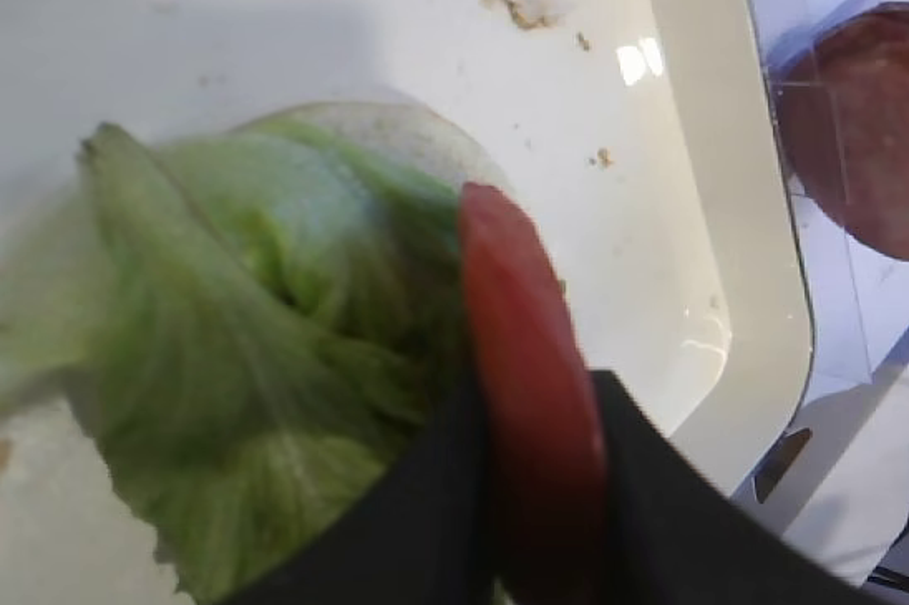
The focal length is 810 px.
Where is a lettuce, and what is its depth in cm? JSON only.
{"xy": [234, 380], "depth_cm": 12.4}
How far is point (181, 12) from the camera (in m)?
0.139
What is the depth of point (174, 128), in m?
0.141
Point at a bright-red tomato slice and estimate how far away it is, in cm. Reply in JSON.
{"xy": [528, 380], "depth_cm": 9.7}
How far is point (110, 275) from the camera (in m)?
0.119
